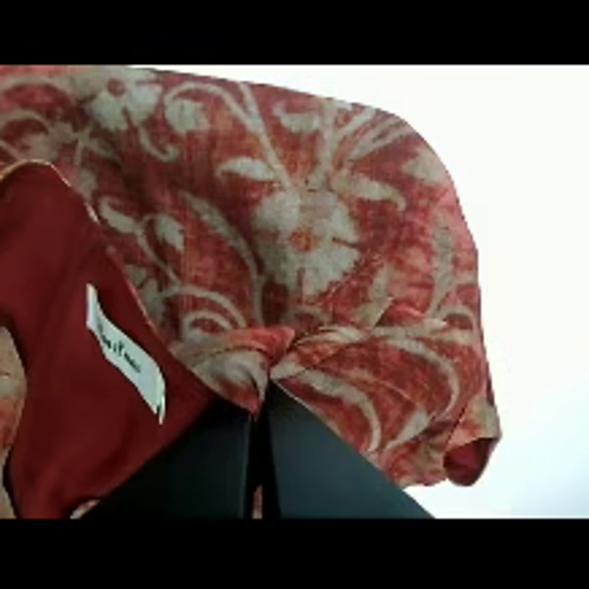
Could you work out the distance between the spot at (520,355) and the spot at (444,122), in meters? 0.120 m
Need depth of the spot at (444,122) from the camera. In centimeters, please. 29.5 cm
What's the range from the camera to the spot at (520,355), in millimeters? 317 mm
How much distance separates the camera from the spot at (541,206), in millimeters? 302 mm
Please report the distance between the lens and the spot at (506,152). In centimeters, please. 29.7 cm
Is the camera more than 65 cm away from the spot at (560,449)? no
